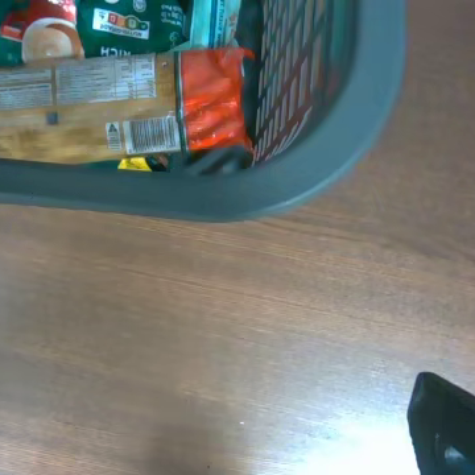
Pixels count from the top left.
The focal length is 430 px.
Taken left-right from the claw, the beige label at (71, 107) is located 4.1in to the left.
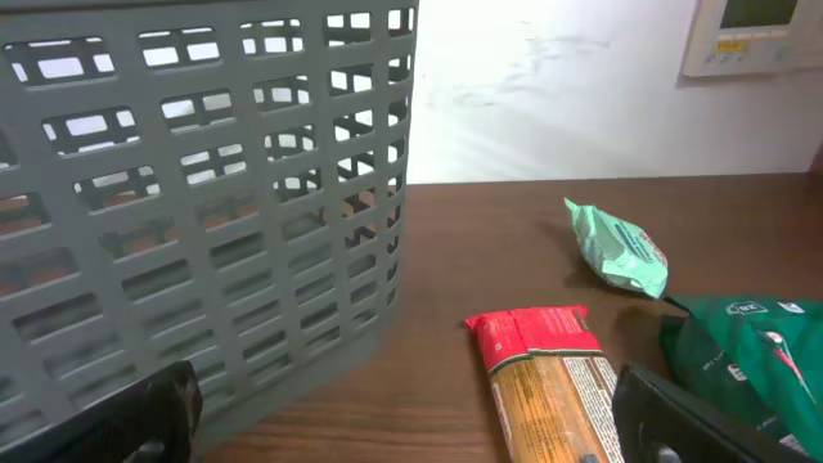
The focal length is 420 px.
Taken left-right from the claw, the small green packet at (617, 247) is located 7.3in to the right.
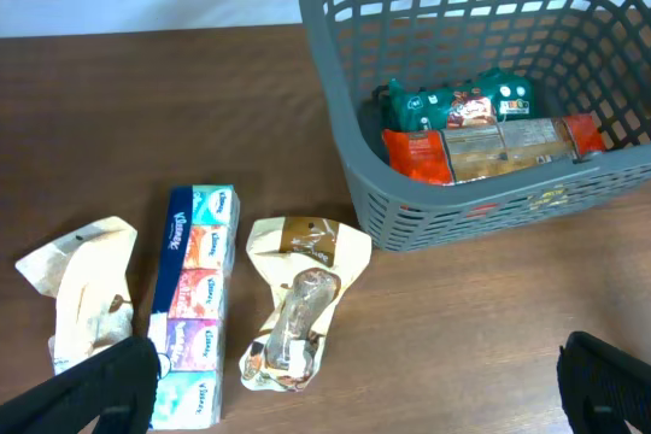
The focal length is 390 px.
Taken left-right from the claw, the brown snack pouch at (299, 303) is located 3.2in to the left.
